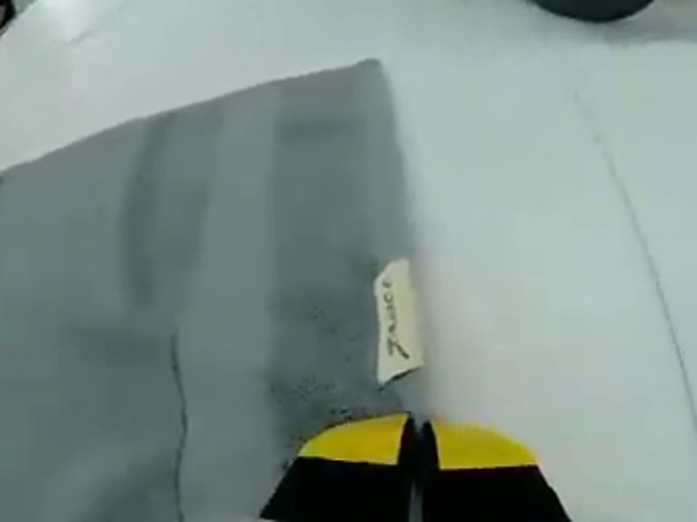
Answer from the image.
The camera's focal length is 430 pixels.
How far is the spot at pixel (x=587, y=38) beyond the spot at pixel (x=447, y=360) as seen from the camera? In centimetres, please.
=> 5.8 centimeters
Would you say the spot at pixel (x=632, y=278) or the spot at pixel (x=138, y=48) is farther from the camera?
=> the spot at pixel (x=138, y=48)
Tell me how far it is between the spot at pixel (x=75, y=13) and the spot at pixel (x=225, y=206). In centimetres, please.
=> 67.3 centimeters
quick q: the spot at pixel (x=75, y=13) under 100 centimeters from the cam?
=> yes
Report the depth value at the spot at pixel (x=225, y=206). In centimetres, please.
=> 19.3 centimeters
